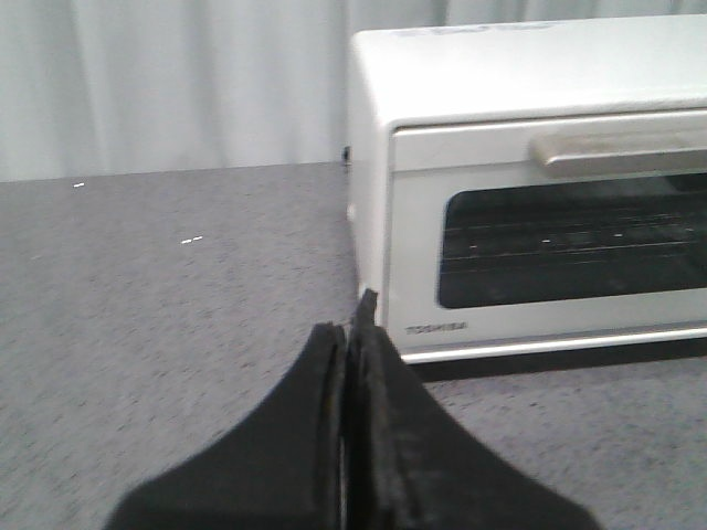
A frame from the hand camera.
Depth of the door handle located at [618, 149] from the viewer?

approx. 274 millimetres

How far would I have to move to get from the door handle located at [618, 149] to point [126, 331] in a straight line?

approx. 384 millimetres

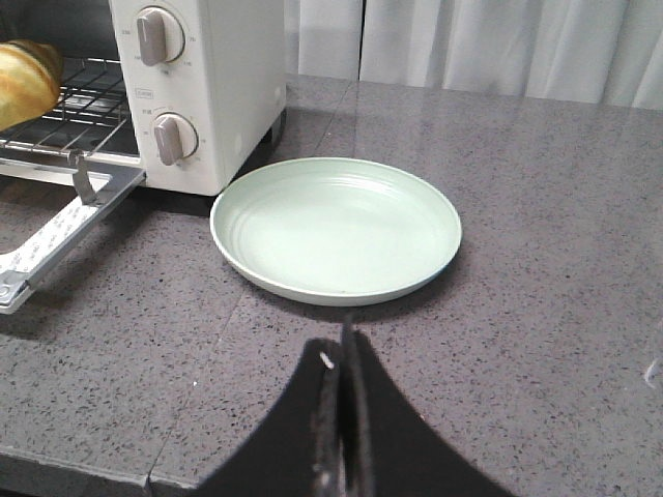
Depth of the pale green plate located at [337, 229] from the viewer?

approx. 430 millimetres

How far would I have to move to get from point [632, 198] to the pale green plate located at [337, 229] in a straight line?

approx. 297 millimetres

